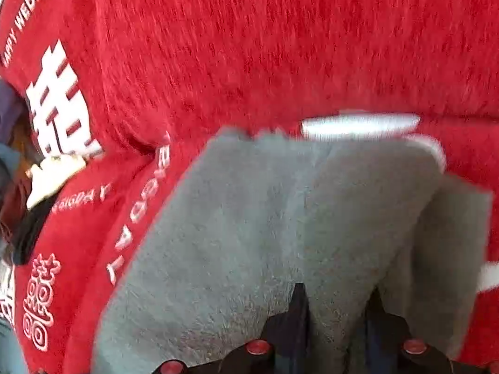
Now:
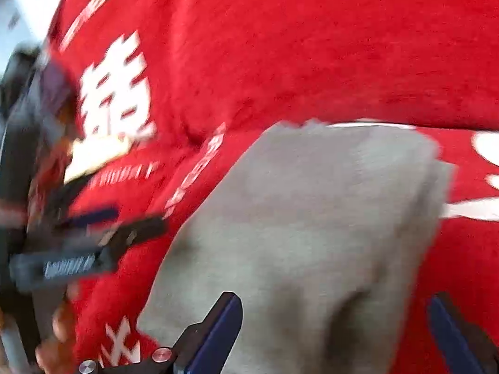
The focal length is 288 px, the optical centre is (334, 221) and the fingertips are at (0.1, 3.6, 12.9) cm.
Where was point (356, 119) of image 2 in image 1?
[336, 116]
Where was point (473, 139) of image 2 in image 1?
out of view
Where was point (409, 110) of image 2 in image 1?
[417, 100]
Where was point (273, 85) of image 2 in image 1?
[215, 81]
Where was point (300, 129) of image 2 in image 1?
[248, 141]
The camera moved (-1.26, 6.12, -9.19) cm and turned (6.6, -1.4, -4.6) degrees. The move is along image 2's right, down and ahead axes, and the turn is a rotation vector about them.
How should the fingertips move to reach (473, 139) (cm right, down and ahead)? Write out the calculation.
Match in image 1: out of view, so can't triangulate
Depth ≈ 26.1 cm
Right of the camera ≈ 14.2 cm
Down from the camera ≈ -8.4 cm
From the fingertips = (right, down, depth) − fingertips = (14.2, -8.4, 26.1) − (0.1, 3.6, 12.9) = (14.1, -12.0, 13.2) cm
If I closed now, would that point be between the fingertips? no
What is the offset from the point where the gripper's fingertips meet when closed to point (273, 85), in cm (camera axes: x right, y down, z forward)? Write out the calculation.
Match in image 1: (215, 81)
Lens distortion: too large to triangulate
Depth ≈ 30.2 cm
Right of the camera ≈ -7.0 cm
Down from the camera ≈ -15.8 cm
From the fingertips = (right, down, depth) − fingertips = (-7.0, -15.8, 30.2) − (0.1, 3.6, 12.9) = (-7.1, -19.4, 17.3) cm
If I closed now, would that point be between the fingertips? no
